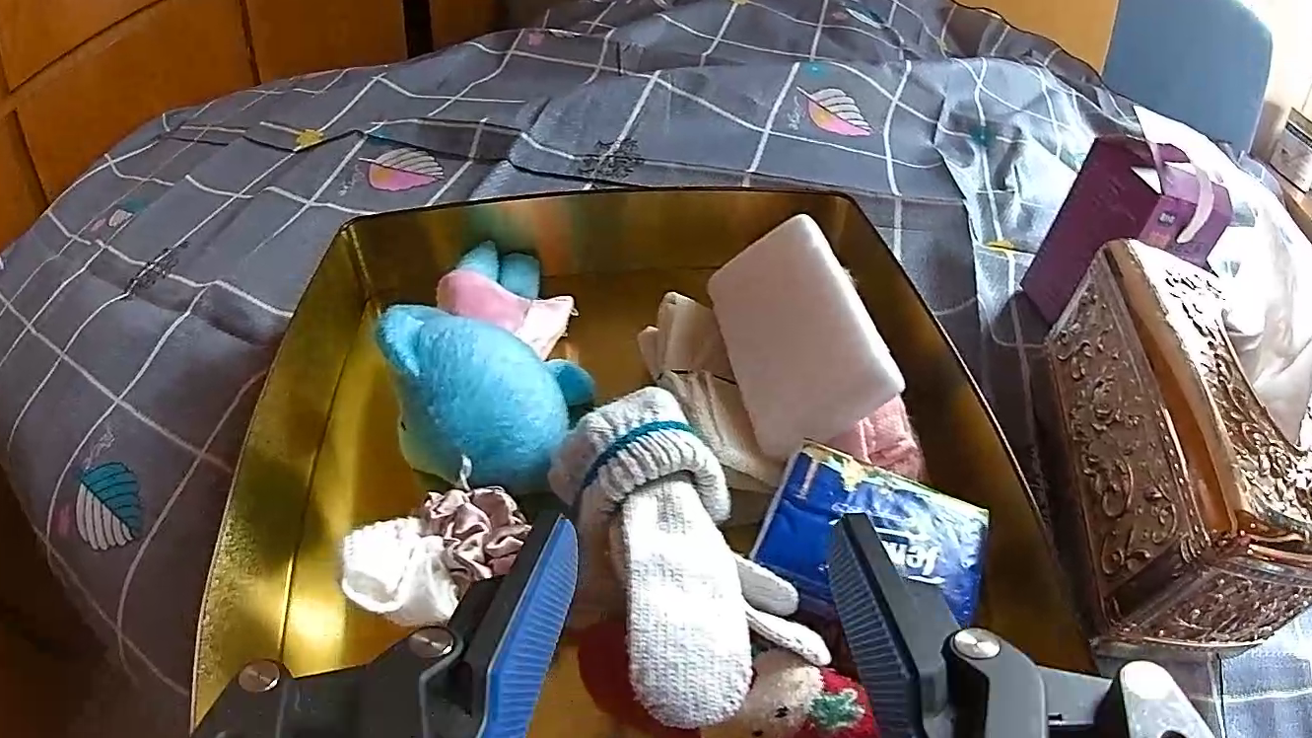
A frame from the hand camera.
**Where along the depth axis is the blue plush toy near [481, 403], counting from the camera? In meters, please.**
0.192 meters

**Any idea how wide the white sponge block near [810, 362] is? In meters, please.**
0.057 meters

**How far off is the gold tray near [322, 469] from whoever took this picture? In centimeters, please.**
23.0 centimeters

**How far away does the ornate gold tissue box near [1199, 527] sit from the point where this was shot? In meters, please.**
0.138 meters

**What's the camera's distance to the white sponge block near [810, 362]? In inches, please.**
8.7 inches

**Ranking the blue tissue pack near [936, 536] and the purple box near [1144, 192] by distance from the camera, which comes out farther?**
The purple box

